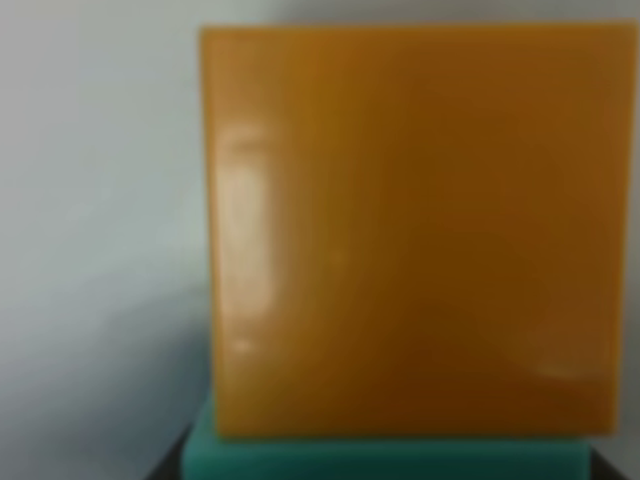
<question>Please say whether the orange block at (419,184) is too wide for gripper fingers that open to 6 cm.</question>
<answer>No</answer>
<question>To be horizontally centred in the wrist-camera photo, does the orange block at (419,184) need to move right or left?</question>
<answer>left</answer>
